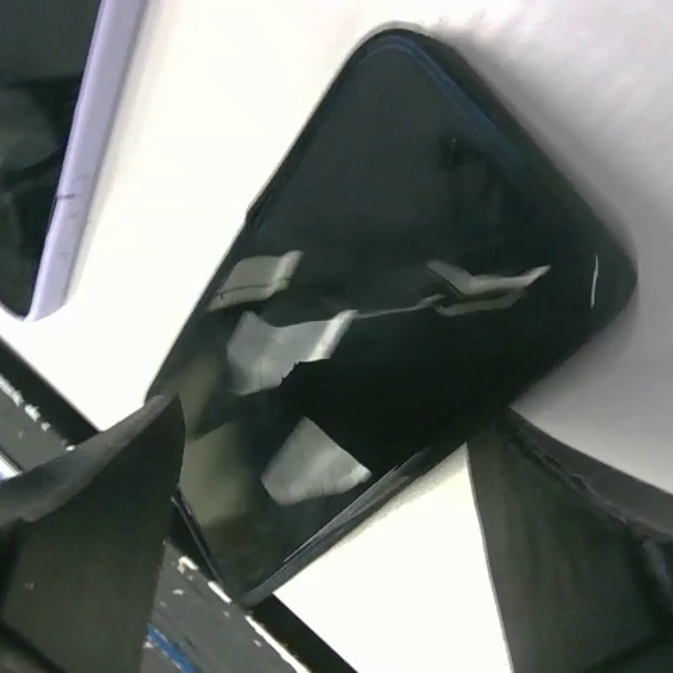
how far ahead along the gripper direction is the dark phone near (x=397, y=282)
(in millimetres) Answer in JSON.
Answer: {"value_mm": 13}
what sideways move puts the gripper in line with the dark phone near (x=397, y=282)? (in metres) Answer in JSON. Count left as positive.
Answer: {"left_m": -0.017}
